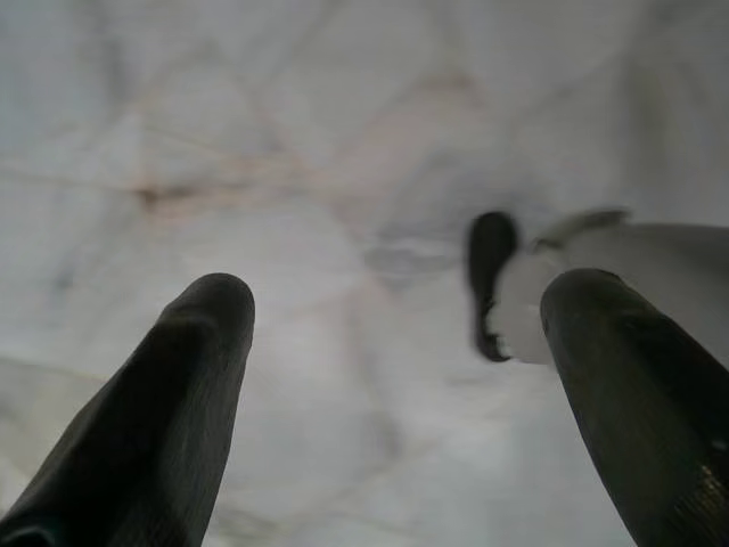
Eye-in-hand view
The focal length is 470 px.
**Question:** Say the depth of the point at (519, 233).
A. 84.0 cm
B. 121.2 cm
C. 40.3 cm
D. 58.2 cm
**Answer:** D

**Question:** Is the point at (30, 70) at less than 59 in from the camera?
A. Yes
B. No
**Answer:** A

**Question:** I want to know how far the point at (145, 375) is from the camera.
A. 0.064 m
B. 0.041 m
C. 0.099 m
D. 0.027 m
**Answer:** A

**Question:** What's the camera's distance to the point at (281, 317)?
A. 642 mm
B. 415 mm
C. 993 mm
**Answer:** A

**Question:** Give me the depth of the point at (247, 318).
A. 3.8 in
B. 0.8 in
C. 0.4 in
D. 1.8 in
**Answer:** A

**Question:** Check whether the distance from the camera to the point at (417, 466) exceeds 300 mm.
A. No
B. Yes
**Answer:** B

